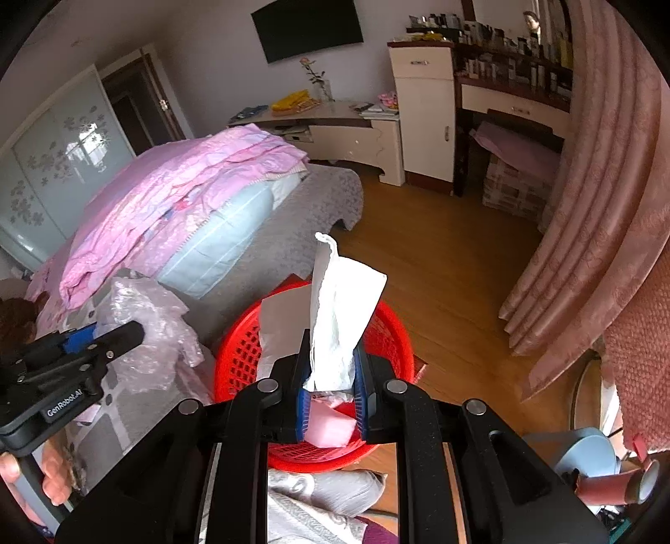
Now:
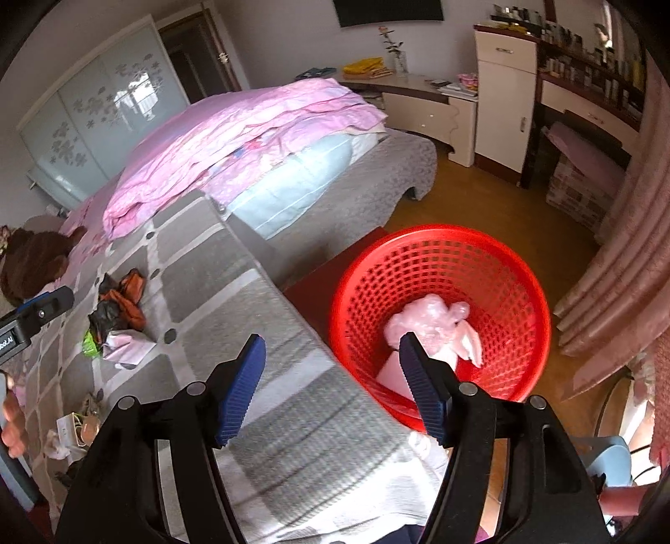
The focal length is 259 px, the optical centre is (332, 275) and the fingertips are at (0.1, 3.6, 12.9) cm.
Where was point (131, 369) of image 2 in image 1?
[88, 425]
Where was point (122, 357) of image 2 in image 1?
[81, 416]
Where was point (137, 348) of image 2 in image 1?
[90, 409]
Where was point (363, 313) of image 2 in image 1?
[253, 368]
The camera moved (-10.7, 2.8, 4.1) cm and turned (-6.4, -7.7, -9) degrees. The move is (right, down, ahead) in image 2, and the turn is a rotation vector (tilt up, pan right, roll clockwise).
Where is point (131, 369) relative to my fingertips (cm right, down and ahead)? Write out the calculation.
Same point in image 1: (88, 425)
Lens distortion: too large to triangulate
Depth ≈ 18.1 cm
Right of the camera ≈ -19.5 cm
Down from the camera ≈ 9.1 cm
Offset = (right, down, depth) - fingertips = (-19.5, 9.1, 18.1) - (0.1, 3.6, 12.9) = (-19.6, 5.5, 5.2) cm
Between the fingers? no
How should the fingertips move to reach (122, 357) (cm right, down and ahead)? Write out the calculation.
Same point in image 1: (81, 416)
Lens distortion: too large to triangulate
Depth ≈ 16.5 cm
Right of the camera ≈ -18.7 cm
Down from the camera ≈ 7.3 cm
Offset = (right, down, depth) - fingertips = (-18.7, 7.3, 16.5) - (0.1, 3.6, 12.9) = (-18.8, 3.7, 3.6) cm
Between the fingers? no
